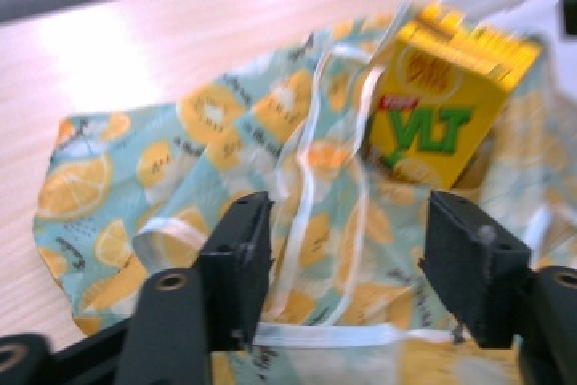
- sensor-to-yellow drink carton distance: 6.4 inches
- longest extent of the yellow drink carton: 3.7 inches
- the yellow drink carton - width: 2.4 inches
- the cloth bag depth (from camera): 8.4 inches
